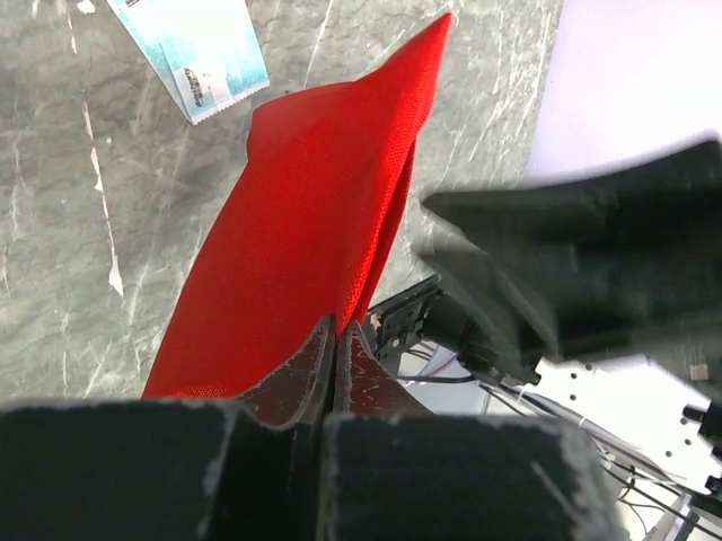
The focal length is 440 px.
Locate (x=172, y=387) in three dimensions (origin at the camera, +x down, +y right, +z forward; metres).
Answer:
(0.045, -0.075, 0.175)

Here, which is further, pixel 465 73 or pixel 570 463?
pixel 465 73

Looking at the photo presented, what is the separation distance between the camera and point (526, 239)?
19.9 cm

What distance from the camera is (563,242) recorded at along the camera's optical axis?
0.196 metres

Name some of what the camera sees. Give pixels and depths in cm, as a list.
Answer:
- red pouch [302, 232]: 16.4 cm

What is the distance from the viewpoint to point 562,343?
18.7 centimetres

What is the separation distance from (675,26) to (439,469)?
2.335 feet

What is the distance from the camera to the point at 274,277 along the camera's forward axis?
166 mm

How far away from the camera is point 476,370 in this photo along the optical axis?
0.488m

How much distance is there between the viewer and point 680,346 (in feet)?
0.520

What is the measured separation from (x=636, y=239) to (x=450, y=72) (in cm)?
31.7

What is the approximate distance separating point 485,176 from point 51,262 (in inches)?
19.23

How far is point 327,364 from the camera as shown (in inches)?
3.95

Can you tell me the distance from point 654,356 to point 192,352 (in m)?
0.179

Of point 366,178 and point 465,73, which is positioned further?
point 465,73

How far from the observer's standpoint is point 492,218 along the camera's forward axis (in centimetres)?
19.8

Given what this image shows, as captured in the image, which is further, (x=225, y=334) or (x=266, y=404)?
(x=225, y=334)

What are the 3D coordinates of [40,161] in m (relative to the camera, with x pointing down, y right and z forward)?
(-0.054, -0.154, 0.211)
